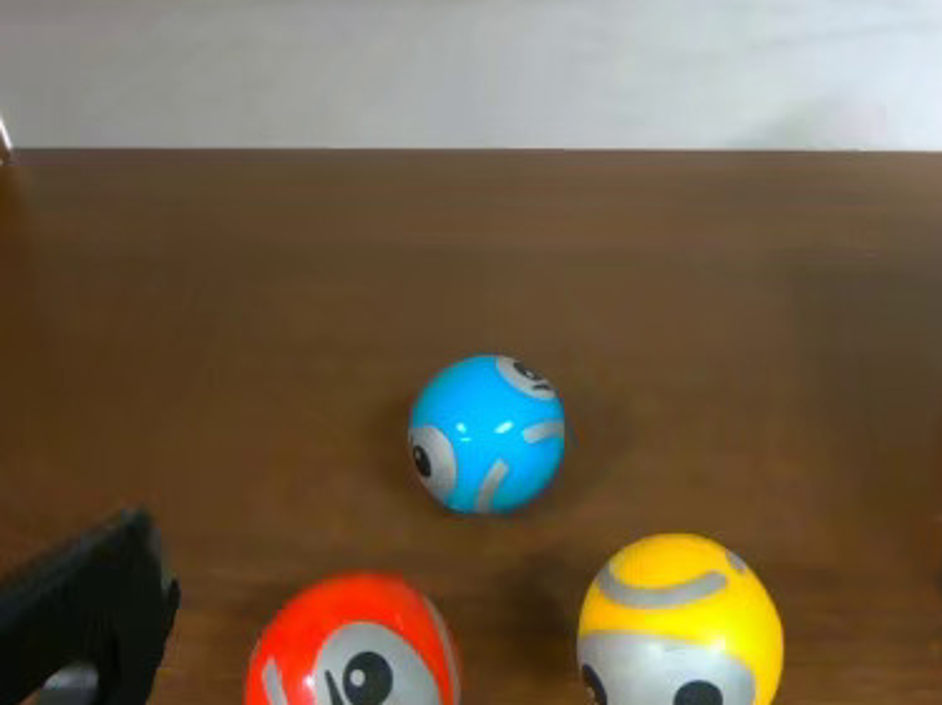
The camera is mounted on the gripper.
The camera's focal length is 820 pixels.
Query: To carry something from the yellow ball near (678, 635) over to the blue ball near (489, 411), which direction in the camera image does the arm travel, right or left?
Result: left
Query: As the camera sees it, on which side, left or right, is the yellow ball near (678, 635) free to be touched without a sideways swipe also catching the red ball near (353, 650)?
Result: right
